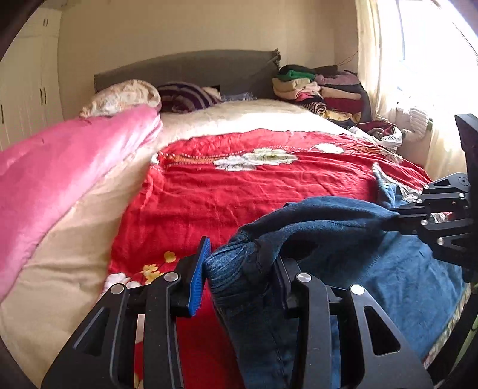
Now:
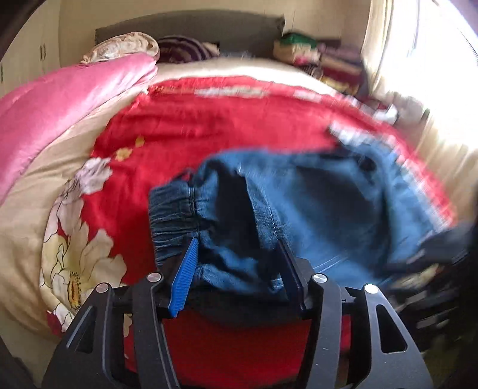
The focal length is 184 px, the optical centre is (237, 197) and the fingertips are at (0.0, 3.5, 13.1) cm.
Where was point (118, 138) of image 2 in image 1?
[140, 247]
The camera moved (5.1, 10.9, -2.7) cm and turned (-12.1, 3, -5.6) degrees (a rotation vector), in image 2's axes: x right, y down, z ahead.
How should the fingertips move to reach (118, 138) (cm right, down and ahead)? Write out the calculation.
In image 1: (140, 247)
Lens distortion: too large to triangulate
Estimated depth ≈ 24.9 cm
Right of the camera ≈ -19.9 cm
Down from the camera ≈ -9.9 cm
Offset = (right, down, depth) − fingertips = (-19.9, -9.9, 24.9) − (0.0, 3.5, 13.1) = (-19.9, -13.4, 11.8) cm
Between the fingers? no
